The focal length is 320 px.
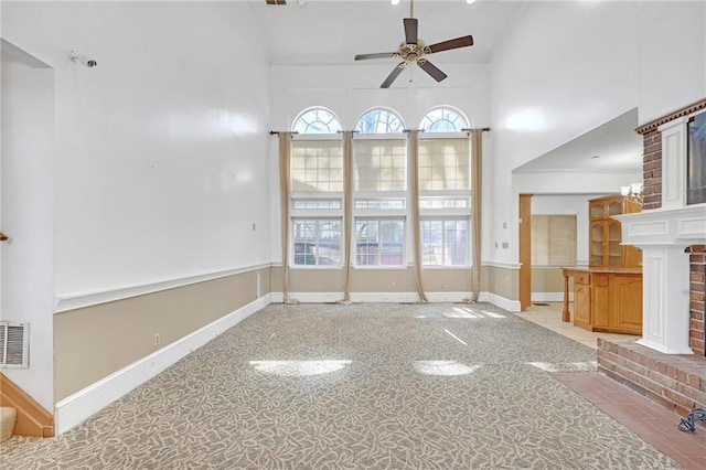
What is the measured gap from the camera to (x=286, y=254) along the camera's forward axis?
23.2 ft

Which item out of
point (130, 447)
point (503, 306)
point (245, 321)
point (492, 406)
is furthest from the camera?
point (503, 306)

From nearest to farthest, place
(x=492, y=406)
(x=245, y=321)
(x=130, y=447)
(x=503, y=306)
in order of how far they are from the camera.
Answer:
1. (x=130, y=447)
2. (x=492, y=406)
3. (x=245, y=321)
4. (x=503, y=306)

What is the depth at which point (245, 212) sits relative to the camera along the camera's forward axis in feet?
18.0

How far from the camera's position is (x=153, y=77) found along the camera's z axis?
10.2ft

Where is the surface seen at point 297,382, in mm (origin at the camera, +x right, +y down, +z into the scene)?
(-513, 1355, 2949)

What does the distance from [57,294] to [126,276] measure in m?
0.59

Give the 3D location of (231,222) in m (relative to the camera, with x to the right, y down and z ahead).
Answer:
(-1.86, -0.19, 4.89)

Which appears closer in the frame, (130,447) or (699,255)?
(130,447)

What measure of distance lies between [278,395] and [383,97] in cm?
645

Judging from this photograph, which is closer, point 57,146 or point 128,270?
point 57,146

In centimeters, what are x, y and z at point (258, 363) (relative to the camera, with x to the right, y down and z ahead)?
(-100, 137, 341)

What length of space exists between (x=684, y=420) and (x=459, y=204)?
17.6 feet

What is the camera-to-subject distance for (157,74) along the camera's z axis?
3174 mm

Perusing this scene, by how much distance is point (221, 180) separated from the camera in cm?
457

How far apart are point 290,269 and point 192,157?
12.5ft

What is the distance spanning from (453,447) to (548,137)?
4569 mm

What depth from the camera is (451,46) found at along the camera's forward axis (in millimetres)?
3984

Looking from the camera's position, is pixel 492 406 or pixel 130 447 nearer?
pixel 130 447

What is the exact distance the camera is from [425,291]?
716cm

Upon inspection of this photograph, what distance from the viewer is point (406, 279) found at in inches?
282

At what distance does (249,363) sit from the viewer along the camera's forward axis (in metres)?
3.41

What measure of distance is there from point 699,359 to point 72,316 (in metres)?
4.72
